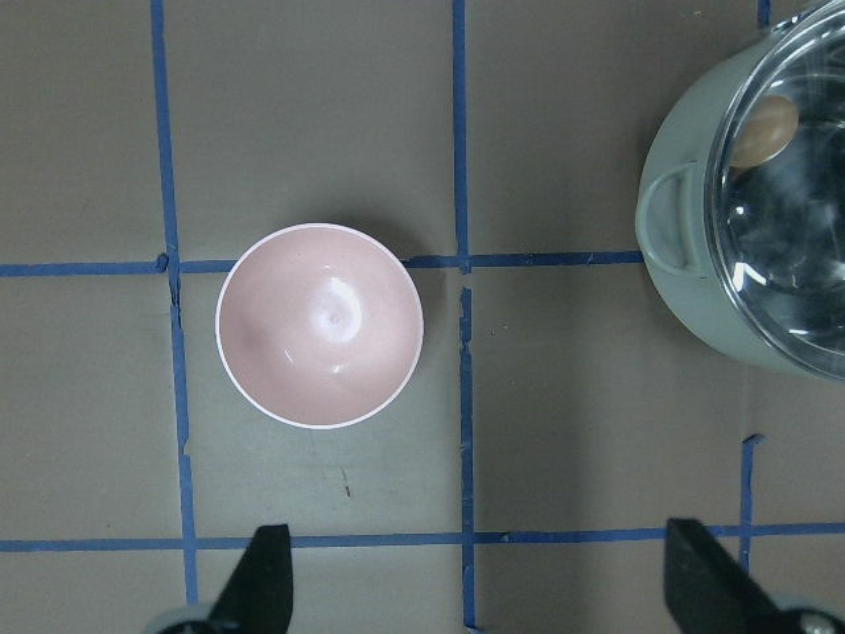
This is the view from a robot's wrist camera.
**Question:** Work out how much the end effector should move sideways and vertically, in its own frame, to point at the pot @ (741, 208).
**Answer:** The alignment correction needed for the pot @ (741, 208) in the end effector's frame is 224 millimeters to the right and 107 millimeters up.

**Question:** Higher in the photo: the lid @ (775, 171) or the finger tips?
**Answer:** The lid @ (775, 171) is higher in the photo.

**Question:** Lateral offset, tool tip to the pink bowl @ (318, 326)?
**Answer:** For the pink bowl @ (318, 326): 103 millimeters to the left.

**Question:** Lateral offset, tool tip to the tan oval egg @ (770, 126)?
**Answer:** For the tan oval egg @ (770, 126): 225 millimeters to the right.

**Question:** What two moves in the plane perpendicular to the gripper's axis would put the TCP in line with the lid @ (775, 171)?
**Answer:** The alignment correction needed for the lid @ (775, 171) in the end effector's frame is 248 millimeters to the right and 134 millimeters up.

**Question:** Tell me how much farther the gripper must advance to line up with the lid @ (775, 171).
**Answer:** Roughly 319 millimeters.

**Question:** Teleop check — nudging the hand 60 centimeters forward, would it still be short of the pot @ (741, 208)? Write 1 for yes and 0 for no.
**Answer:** 0

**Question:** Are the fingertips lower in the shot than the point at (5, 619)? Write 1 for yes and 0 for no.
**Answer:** 0.

